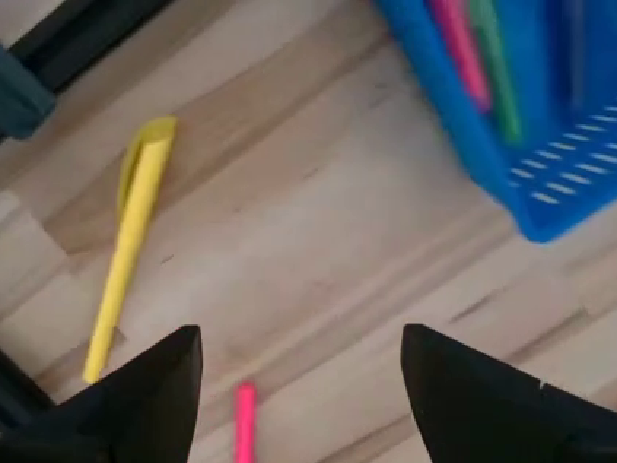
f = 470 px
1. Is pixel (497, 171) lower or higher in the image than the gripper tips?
higher
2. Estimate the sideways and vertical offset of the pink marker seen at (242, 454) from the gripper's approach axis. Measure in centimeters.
2.2 cm left / 13.0 cm down
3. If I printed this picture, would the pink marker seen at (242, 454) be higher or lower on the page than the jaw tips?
lower
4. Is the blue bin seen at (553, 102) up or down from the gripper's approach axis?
up
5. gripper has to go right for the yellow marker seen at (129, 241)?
no
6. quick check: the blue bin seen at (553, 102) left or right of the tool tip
right
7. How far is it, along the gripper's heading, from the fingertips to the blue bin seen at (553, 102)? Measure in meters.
roughly 0.133 m
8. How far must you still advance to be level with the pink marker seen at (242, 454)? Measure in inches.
roughly 4.4 in
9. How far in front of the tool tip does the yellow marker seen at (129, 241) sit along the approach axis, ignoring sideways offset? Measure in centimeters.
roughly 11.2 cm
